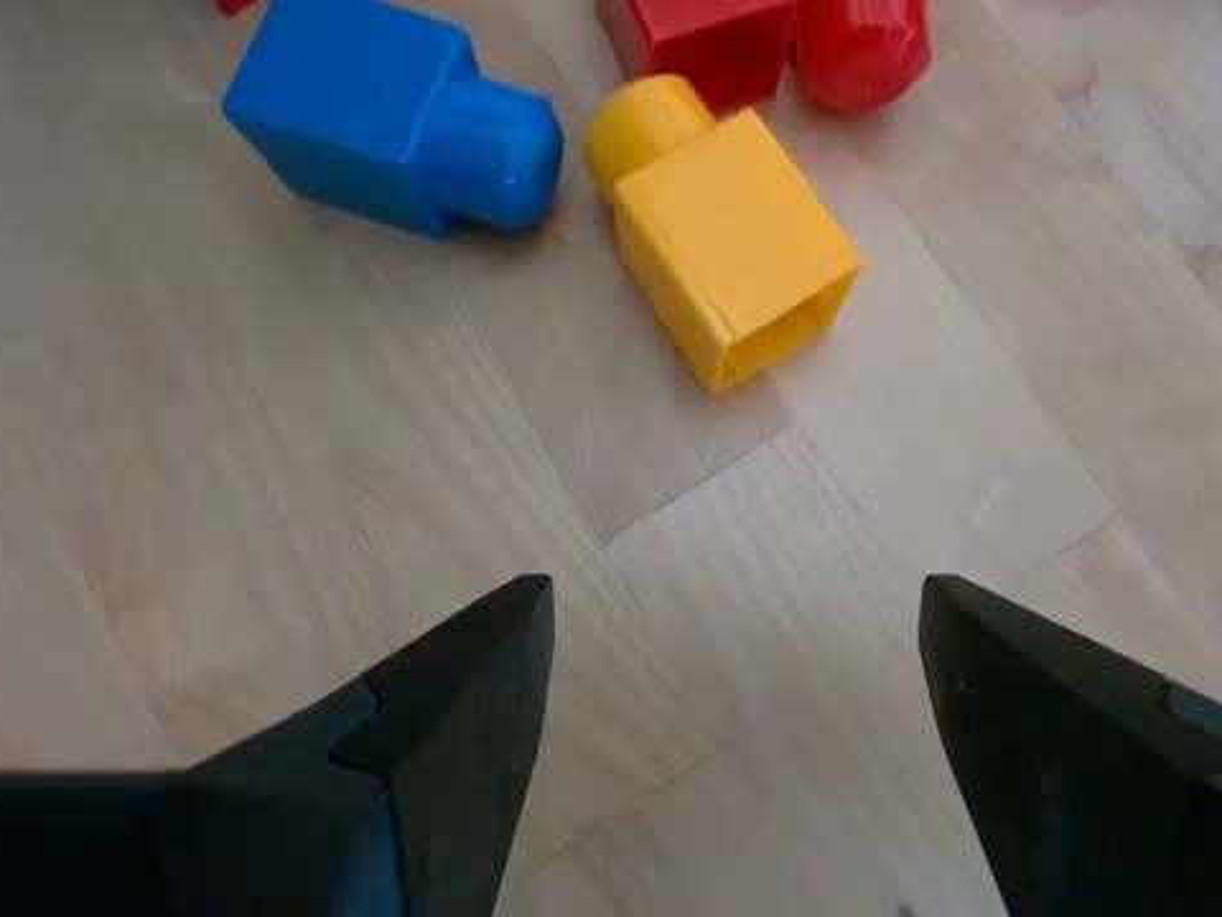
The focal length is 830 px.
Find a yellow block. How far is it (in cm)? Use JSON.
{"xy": [737, 245], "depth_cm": 14.8}
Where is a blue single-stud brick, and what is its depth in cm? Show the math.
Pixel: (408, 141)
Opposite edges: (240, 67), (558, 166)
Size in pixels = sqrt((558 - 240)^2 + (166 - 67)^2) = 333 px
Actual size: about 6.2 cm
Distance = focal length * actual size / size in pixels = 830 * 6.2 / 333 = 15.5 cm
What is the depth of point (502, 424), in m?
0.173
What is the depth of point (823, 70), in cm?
17.0
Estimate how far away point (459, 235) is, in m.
0.181
